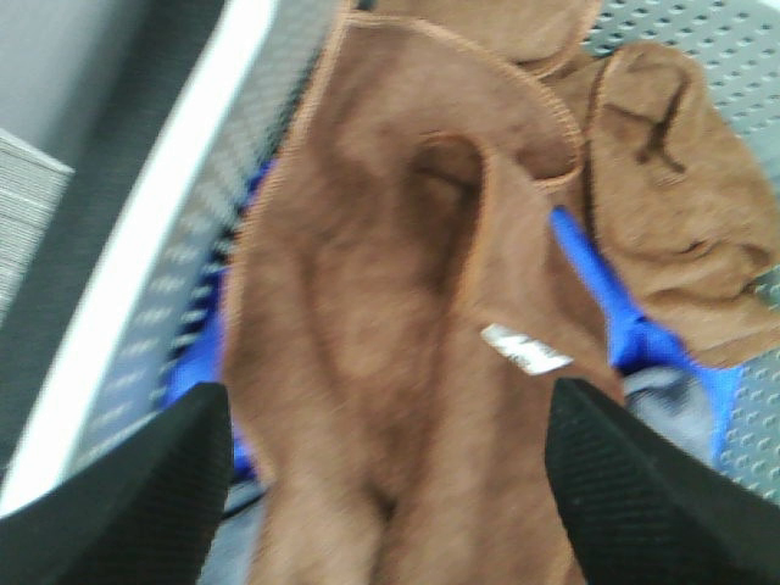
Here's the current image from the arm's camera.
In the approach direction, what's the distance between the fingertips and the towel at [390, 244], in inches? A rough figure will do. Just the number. 5
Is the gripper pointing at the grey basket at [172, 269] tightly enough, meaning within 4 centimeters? No
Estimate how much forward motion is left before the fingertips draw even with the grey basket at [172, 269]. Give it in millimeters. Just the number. 71
